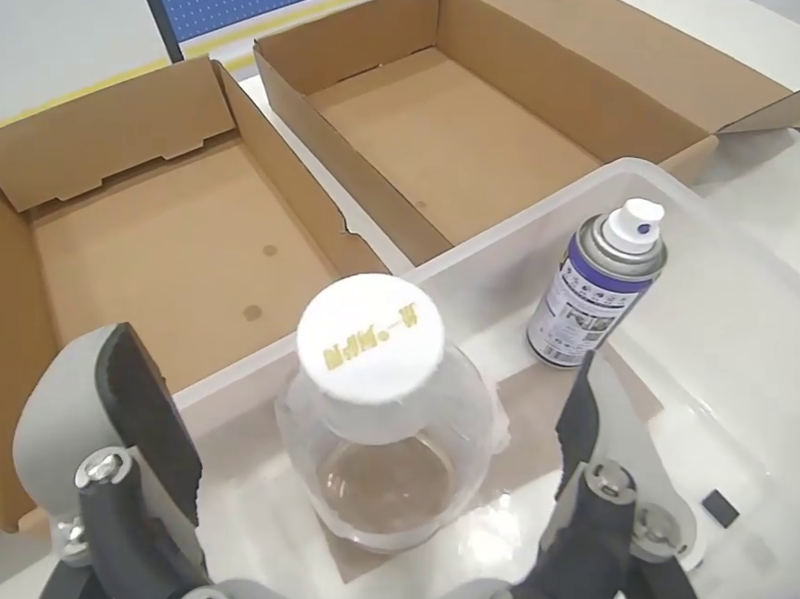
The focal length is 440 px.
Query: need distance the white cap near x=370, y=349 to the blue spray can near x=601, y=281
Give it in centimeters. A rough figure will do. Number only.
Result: 17
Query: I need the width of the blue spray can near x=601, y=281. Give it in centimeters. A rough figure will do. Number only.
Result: 4
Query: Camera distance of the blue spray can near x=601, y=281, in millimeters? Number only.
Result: 202
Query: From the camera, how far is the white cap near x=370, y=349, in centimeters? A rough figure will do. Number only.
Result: 8
